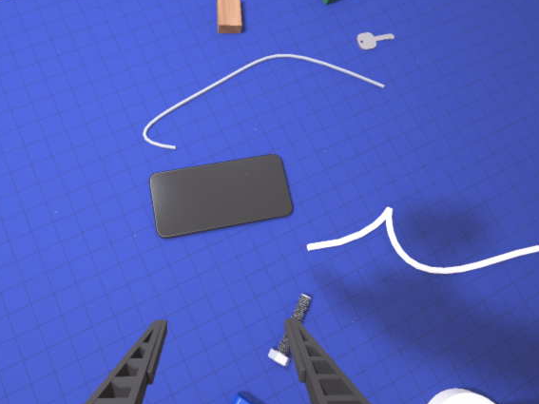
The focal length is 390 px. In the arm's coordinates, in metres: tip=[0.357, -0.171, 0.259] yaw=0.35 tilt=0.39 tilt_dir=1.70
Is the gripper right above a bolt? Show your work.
Bolt: at (283, 345)
Where the gripper would land: (203, 296)
Gap right in the image: about 0.081 m
Gap up in the image: about -0.048 m
Image right, in the arm's axes = (cos(yaw), sin(yaw)) = (cos(0.35), sin(0.35)) = (0.939, 0.343)
Image up, in the arm's axes = (-sin(yaw), cos(yaw)) = (-0.343, 0.939)
Move = gap right * image right + gap up * image up = 0.081 * (0.939, 0.343) + (-0.048) * (-0.343, 0.939) = (0.093, -0.017) m
New position = tip + move = (0.357, -0.171) + (0.093, -0.017) = (0.450, -0.188) m
Distance to move = sqrt(0.093^2 + (-0.017)^2) = 0.095 m
Lined up (within 0.02 m)? 0.095 >= 0.02, so no
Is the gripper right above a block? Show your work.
Block: at (228, 13)
Where the gripper would land: (203, 296)
Gap right in the image: about 0.026 m
Gap up in the image: about 0.331 m
Image right, in the arm's axes = (cos(yaw), sin(yaw)) = (cos(0.35), sin(0.35)) = (0.939, 0.343)
Image up, in the arm's axes = (-sin(yaw), cos(yaw)) = (-0.343, 0.939)
Move = gap right * image right + gap up * image up = 0.026 * (0.939, 0.343) + 0.331 * (-0.343, 0.939) = (-0.089, 0.320) m
New position = tip + move = (0.357, -0.171) + (-0.089, 0.320) = (0.268, 0.149) m
Distance to move = sqrt((-0.089)^2 + 0.320^2) = 0.332 m
Lined up (within 0.02 m)? 0.332 >= 0.02, so no
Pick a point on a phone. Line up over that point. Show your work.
Phone: at (219, 195)
Where the gripper would land: (203, 296)
Gap right in the image: about 0.016 m
Gap up in the image: about 0.106 m
Image right, in the arm's axes = (cos(yaw), sin(yaw)) = (cos(0.35), sin(0.35)) = (0.939, 0.343)
Image up, in the arm's axes = (-sin(yaw), cos(yaw)) = (-0.343, 0.939)
Move = gap right * image right + gap up * image up = 0.016 * (0.939, 0.343) + 0.106 * (-0.343, 0.939) = (-0.021, 0.105) m
New position = tip + move = (0.357, -0.171) + (-0.021, 0.105) = (0.336, -0.066) m
Distance to move = sqrt((-0.021)^2 + 0.105^2) = 0.107 m
Lined up before moving (within 0.02 m)? 0.107 >= 0.02, so no
